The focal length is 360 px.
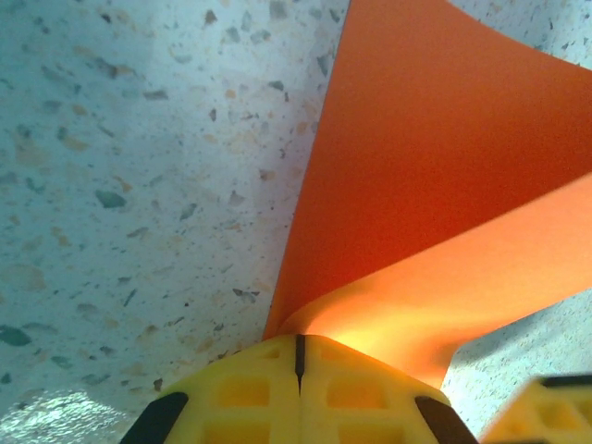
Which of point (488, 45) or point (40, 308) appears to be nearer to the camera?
point (40, 308)

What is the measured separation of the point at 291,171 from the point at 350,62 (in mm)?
24

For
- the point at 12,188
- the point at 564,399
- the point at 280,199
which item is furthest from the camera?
the point at 564,399

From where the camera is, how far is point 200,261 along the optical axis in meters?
0.069

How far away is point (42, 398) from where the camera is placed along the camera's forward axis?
0.063m

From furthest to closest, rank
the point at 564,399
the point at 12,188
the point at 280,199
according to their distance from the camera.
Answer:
the point at 564,399 → the point at 280,199 → the point at 12,188

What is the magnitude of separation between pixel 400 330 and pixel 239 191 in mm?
75

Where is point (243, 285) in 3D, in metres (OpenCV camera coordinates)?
(-0.011, 0.014, 0.077)

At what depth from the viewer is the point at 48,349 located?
2.37 inches

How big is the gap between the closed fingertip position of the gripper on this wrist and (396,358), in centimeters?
4.9

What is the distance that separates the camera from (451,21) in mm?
75

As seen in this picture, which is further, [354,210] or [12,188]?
[354,210]

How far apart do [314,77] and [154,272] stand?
0.046 meters

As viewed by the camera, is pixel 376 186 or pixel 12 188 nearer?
pixel 12 188

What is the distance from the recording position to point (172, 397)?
6.2cm

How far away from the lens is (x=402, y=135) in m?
0.078

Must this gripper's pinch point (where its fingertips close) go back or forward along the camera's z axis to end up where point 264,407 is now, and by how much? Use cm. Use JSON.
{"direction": "back", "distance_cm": 3.4}

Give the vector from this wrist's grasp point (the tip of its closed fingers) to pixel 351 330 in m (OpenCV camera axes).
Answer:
(0.015, -0.003, 0.009)

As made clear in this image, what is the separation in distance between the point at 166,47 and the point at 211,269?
0.040 metres

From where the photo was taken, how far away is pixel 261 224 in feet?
0.241

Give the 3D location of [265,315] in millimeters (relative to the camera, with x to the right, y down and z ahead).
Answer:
(-7, 22, 84)

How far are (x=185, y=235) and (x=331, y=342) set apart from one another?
0.042m

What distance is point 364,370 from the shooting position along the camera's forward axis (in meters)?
0.071

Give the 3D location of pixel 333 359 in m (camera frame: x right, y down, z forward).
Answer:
(0.008, 0.029, 0.076)

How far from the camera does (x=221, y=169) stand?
6.4 cm

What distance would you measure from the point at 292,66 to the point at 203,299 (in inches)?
1.89

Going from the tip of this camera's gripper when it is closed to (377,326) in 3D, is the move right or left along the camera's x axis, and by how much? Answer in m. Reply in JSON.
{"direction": "right", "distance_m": 0.023}
